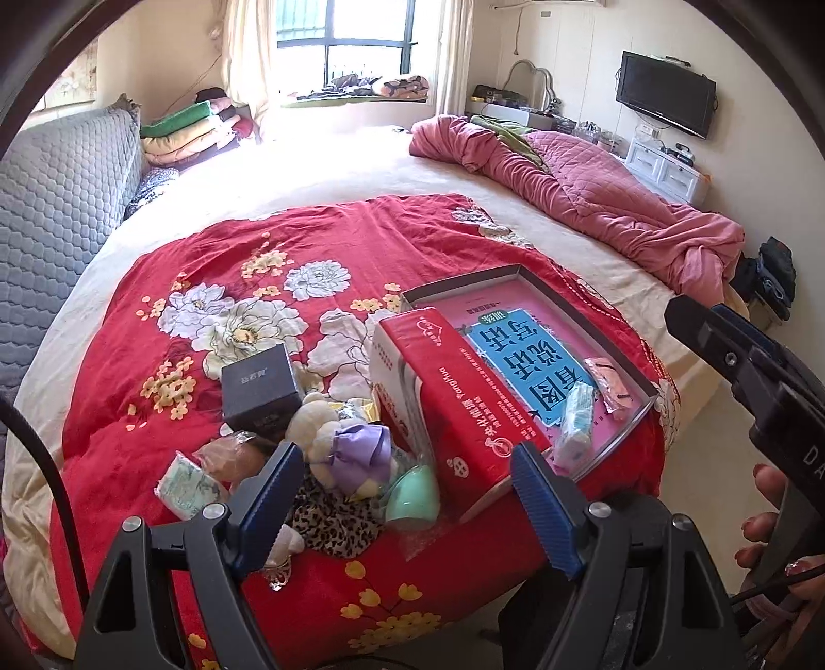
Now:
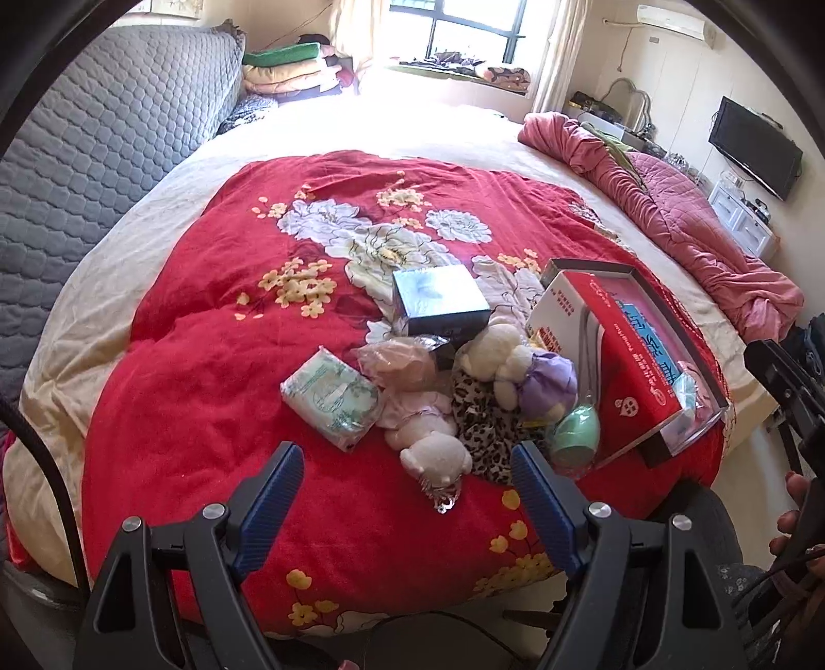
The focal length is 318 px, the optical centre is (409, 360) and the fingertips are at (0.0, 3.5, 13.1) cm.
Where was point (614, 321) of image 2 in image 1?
[442, 364]
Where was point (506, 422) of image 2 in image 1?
[337, 497]
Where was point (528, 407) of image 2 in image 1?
[343, 485]
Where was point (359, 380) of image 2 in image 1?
[204, 478]
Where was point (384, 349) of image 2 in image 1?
[209, 452]
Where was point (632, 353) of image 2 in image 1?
[463, 400]
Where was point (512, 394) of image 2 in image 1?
[327, 473]
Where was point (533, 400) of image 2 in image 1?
[344, 478]
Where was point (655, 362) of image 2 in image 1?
[510, 395]
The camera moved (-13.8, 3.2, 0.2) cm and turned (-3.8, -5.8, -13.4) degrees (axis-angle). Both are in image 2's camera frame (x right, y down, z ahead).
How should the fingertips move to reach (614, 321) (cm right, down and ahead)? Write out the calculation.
Match in image 1: (442, 364)
Lens distortion: too large to triangulate
Depth by eye ≈ 24.7 cm
Right of the camera ≈ 19.0 cm
Down from the camera ≈ -3.6 cm
From the fingertips = (right, down, depth) − fingertips = (19.0, -3.6, 24.7) − (0.0, 3.5, 13.1) = (19.0, -7.1, 11.6) cm
Between the fingers? no
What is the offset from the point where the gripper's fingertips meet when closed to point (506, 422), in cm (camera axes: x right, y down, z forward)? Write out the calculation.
Match in image 1: (337, 497)
Lens distortion: too large to triangulate
Depth by eye ≈ 25.0 cm
Right of the camera ≈ 8.0 cm
Down from the camera ≈ 5.1 cm
From the fingertips = (right, down, depth) − fingertips = (8.0, 5.1, 25.0) − (0.0, 3.5, 13.1) = (8.0, 1.6, 11.9) cm
Between the fingers? no
